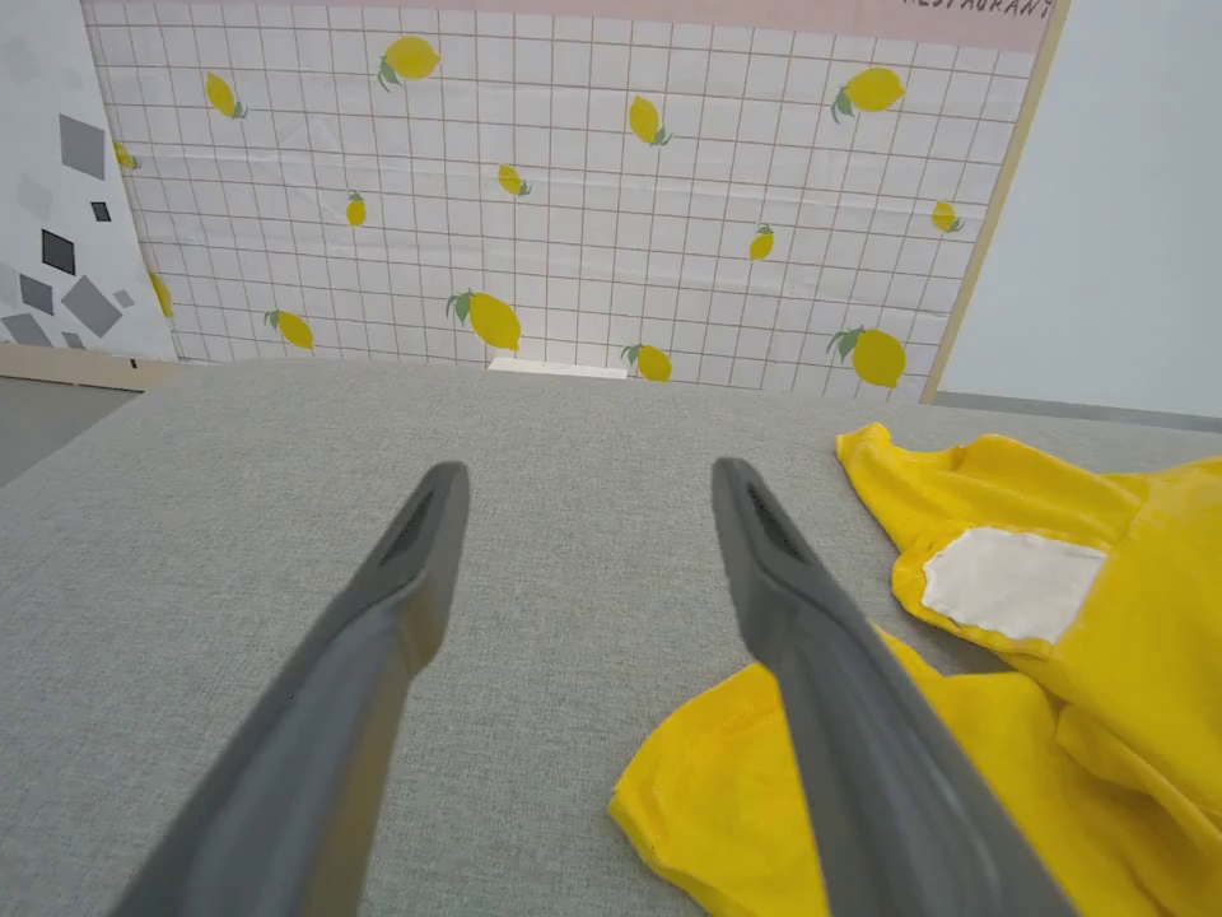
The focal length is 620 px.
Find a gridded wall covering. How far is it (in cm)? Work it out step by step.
Location: (686, 192)
Edge pixels: (125, 174), (983, 221)
Size in the image = √((983 − 125)² + (221 − 174)²) = 859 px
Actual size ≈ 122.2 cm
Depth = focal length × actual size / size in the image = 620 × 122.2 / 859 = 88.2 cm
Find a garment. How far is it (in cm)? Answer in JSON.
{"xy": [1172, 590], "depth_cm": 20.8}
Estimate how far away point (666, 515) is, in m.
0.306
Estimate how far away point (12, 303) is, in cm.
105.2
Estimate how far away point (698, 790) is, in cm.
18.9
